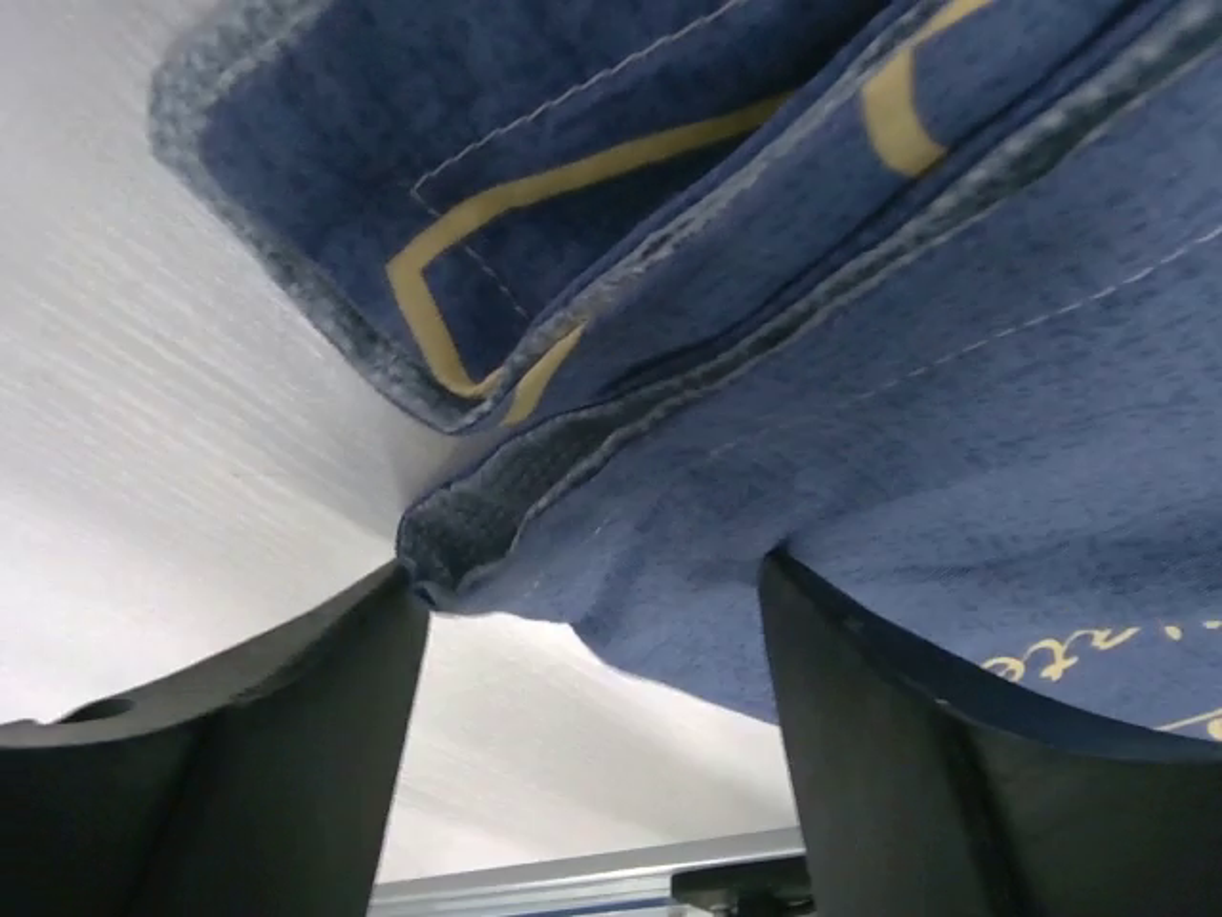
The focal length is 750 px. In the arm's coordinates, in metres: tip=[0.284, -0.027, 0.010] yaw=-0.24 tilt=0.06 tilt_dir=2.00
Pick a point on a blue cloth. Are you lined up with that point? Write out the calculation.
Blue cloth: pixel (892, 329)
Where the gripper would land: (592, 566)
Offset right in the picture ~ 0.040 m
Offset up in the picture ~ 0.064 m
Picture right, in the arm's axes = (cos(yaw), sin(yaw)) = (cos(-0.24), sin(-0.24)) = (0.971, -0.238)
Picture up, in the arm's axes = (-sin(yaw), cos(yaw)) = (0.238, 0.971)
Move = offset right * picture right + offset up * picture up = 0.040 * (0.971, -0.238) + 0.064 * (0.238, 0.971) = (0.054, 0.053) m
Target = tip + move = (0.284, -0.027) + (0.054, 0.053) = (0.338, 0.026) m
Distance to move = sqrt(0.054**2 + 0.053**2) = 0.076 m
Lined up (within 0.02 m)? 0.076 >= 0.02, so no
